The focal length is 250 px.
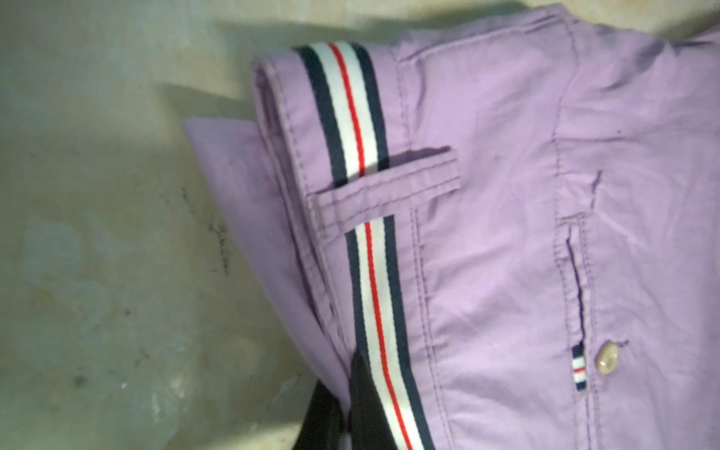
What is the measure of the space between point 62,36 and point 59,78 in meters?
0.011

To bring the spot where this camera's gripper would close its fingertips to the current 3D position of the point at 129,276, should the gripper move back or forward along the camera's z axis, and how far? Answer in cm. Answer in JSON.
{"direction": "back", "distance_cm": 1.8}

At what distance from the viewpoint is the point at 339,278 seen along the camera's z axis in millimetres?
90

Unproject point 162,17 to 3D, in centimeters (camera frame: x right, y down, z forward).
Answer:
(-5.6, -5.9, 7.5)

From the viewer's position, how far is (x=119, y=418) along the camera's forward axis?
7.9 centimetres

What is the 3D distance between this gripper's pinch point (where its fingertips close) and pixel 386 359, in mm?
14

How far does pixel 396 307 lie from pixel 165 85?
10.4 centimetres

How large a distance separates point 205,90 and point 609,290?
0.188m

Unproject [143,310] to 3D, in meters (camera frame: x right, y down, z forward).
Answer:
(-0.066, 0.025, 0.079)

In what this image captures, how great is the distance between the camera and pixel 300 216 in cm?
8.6

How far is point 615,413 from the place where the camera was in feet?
0.424

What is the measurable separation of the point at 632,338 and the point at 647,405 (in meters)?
0.035

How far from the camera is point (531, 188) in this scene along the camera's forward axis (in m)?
0.103

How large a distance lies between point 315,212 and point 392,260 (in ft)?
0.108

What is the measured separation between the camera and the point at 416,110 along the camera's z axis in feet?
0.279

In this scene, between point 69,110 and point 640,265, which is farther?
point 640,265

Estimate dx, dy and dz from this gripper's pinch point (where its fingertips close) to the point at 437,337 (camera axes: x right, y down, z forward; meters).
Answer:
(0.034, -0.009, 0.005)

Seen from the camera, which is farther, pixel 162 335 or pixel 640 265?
pixel 640 265

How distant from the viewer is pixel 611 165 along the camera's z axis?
0.114 m

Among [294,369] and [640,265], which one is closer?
[294,369]

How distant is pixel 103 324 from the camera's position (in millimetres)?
77

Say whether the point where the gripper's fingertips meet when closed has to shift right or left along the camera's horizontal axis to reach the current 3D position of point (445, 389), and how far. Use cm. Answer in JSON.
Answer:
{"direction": "right", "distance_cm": 3.9}

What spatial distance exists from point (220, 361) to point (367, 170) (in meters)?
0.079

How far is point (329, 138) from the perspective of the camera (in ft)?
0.259

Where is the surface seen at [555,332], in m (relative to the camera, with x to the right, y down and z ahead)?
(0.093, 0.046, 0.114)
